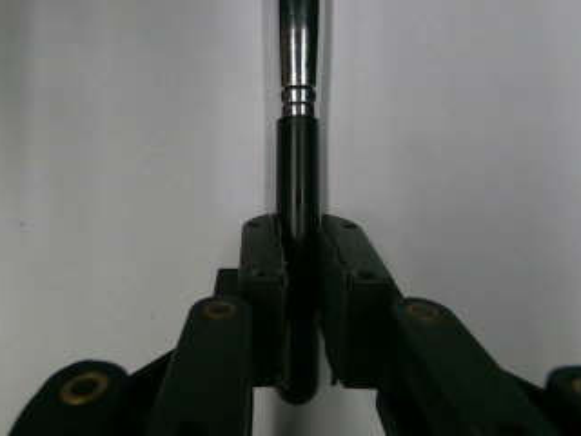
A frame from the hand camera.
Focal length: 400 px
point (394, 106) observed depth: 5 inches
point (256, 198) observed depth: 5 inches
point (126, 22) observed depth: 5 inches
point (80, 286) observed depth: 4 inches
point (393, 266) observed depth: 5 inches
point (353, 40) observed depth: 5 inches
